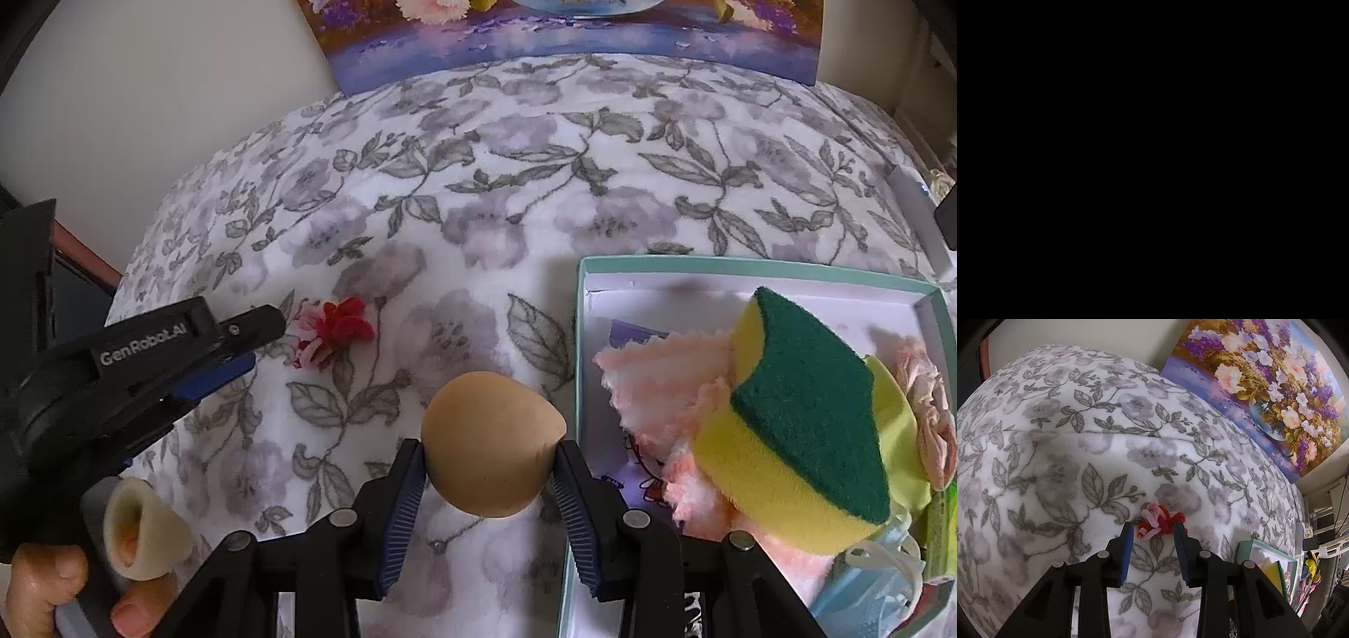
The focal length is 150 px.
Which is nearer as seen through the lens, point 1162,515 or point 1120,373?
point 1162,515

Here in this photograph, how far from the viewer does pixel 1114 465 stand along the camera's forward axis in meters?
0.18

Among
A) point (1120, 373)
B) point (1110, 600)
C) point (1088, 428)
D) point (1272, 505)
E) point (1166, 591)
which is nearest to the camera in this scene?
point (1110, 600)

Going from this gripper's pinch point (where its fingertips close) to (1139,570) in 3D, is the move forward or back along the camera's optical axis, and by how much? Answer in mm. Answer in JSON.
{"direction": "forward", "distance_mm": 21}

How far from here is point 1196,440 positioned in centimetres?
25.3

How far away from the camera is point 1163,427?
237mm

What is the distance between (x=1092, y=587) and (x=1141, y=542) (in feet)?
0.37

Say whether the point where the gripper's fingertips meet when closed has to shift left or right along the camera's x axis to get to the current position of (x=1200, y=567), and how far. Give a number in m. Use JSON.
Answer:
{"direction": "right", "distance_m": 0.027}

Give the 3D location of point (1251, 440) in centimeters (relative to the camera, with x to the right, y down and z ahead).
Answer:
(28.5, -13.3, 34.7)

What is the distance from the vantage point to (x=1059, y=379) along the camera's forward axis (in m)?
0.20

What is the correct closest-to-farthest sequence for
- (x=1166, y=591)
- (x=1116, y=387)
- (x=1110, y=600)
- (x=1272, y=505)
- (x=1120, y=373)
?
(x=1110, y=600) → (x=1166, y=591) → (x=1116, y=387) → (x=1120, y=373) → (x=1272, y=505)

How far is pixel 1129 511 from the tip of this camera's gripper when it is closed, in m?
0.05

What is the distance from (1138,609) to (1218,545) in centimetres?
14.4

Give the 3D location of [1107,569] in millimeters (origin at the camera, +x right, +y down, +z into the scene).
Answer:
(-25, 44, 71)

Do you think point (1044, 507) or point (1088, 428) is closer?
point (1044, 507)

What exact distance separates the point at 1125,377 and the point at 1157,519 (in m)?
0.30

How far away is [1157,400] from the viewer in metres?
0.26

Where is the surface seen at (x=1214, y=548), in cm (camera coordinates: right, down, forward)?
(9.0, 8.8, 19.2)

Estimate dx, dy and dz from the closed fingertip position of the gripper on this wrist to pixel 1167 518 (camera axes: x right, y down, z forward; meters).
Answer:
(0.018, 0.000, 0.036)

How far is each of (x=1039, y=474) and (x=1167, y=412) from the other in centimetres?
23.5

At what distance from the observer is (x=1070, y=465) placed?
6.46 inches

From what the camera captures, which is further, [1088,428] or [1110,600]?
[1088,428]

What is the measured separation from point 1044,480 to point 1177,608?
0.23 metres

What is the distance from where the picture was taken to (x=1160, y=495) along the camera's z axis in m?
0.19

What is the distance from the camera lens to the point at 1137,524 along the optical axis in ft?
0.56

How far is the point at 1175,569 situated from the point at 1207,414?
318mm

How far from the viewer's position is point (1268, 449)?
0.35 metres
